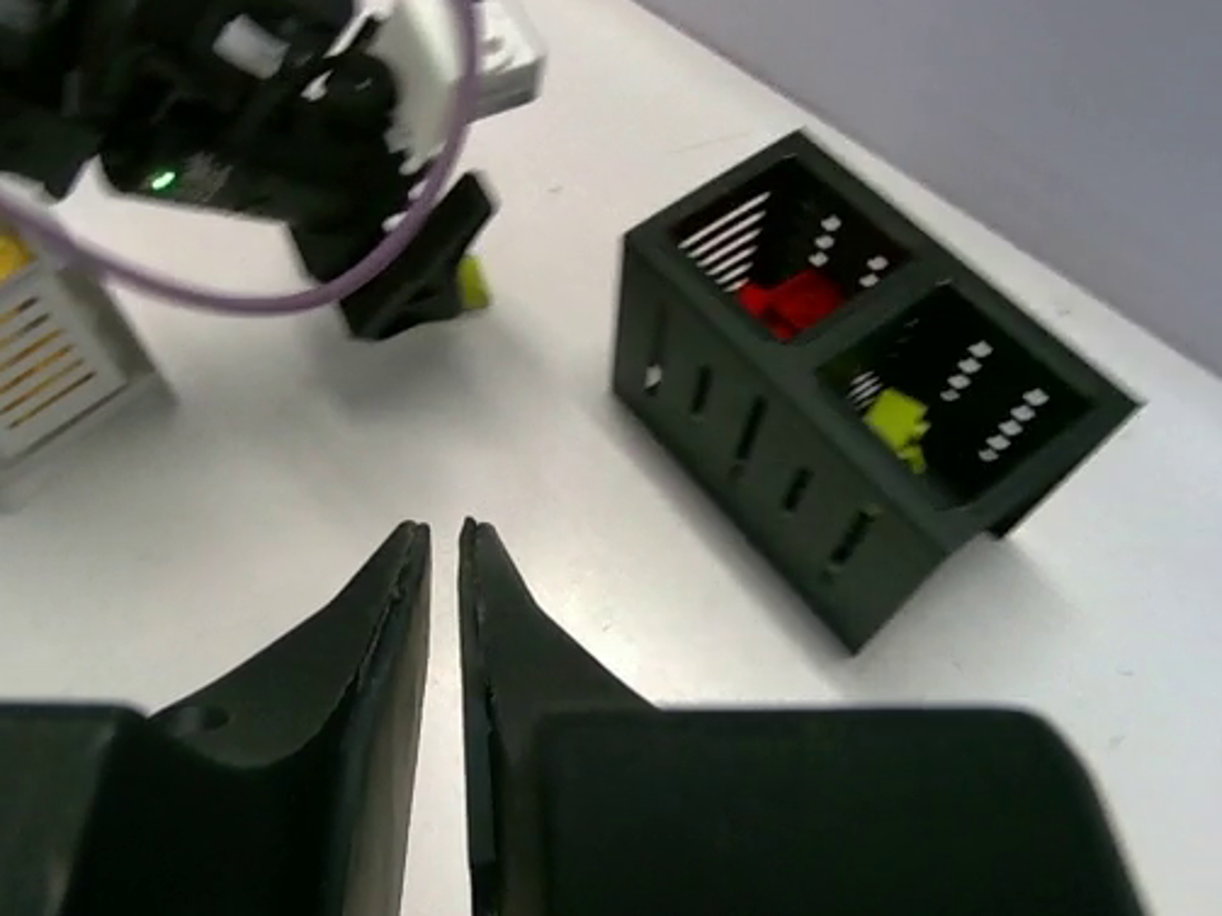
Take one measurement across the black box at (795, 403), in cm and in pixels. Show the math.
Actual size ≈ 15.5 cm
Edges: (704, 487), (953, 259)
Size in the image = √((953 − 704)² + (487 − 259)²) = 338 px
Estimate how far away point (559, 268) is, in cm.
57.4
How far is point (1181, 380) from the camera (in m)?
0.51
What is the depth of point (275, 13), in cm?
32.4
